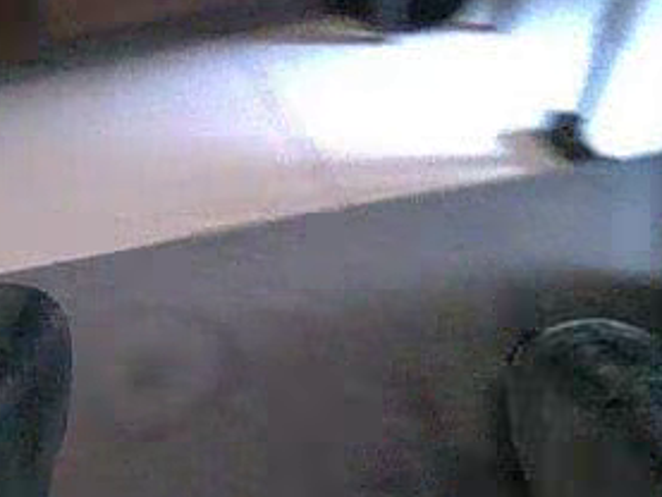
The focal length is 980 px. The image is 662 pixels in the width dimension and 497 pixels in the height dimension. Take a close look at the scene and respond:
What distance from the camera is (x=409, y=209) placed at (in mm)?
695

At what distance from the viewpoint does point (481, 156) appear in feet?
4.176

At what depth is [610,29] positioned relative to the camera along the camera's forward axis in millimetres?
1139

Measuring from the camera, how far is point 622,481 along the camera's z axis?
0.274ft

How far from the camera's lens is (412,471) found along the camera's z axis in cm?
54.6

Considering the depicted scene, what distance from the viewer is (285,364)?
585mm

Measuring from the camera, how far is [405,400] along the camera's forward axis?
22.71 inches

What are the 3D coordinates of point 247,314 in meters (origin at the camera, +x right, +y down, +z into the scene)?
(-0.054, 0.042, 0.610)

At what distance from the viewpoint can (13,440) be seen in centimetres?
7.2

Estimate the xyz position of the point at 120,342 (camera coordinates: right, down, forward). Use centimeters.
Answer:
(-13.0, 5.8, 58.7)

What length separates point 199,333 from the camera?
0.596 m

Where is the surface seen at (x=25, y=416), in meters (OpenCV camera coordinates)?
(-0.024, 0.014, 0.075)
